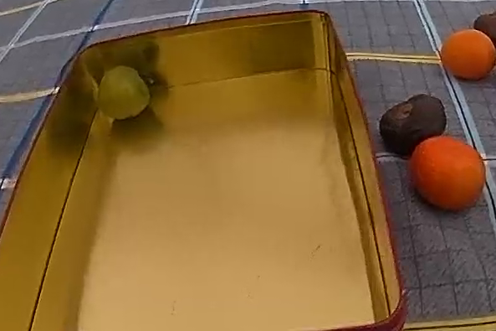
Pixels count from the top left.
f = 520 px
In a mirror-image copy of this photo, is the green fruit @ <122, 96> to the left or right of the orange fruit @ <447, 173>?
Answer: Right
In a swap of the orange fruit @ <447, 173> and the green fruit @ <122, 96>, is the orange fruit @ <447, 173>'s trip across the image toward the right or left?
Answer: Left
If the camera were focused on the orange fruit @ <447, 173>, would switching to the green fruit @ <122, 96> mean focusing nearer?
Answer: No
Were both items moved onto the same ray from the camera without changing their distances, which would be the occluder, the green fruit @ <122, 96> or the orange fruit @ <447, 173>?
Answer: The orange fruit
